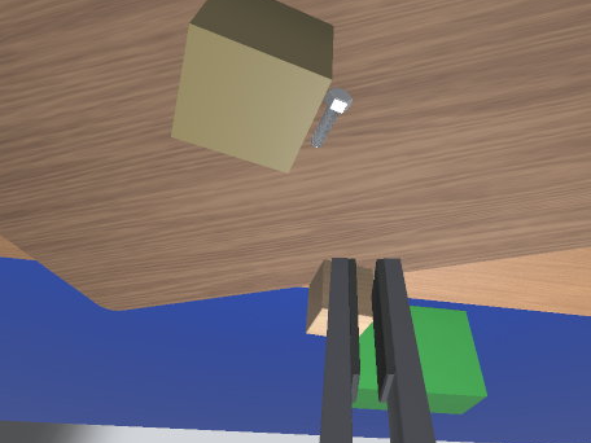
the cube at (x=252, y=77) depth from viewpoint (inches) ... 5.7
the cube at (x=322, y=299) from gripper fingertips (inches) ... 7.3
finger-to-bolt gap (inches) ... 4.4
